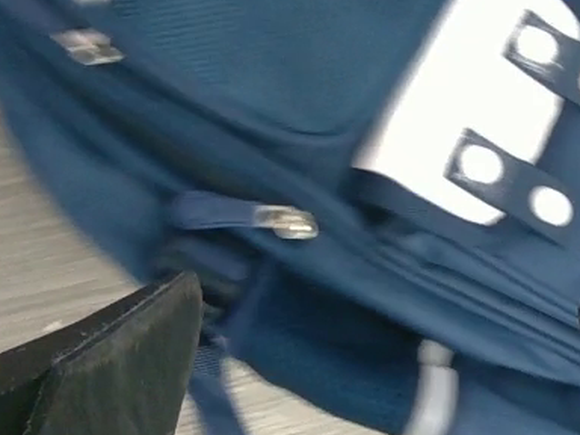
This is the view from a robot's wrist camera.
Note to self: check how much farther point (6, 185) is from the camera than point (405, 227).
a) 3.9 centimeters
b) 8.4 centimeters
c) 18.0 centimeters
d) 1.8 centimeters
a

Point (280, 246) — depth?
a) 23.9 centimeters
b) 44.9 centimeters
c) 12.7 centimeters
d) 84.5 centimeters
a

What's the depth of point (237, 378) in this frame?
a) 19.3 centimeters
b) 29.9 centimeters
b

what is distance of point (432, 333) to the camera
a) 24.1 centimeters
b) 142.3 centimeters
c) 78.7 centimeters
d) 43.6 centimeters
a

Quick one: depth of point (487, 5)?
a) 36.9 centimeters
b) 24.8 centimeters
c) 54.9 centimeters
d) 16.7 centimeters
b

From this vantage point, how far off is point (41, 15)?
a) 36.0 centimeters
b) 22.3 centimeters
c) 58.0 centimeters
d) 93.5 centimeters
b

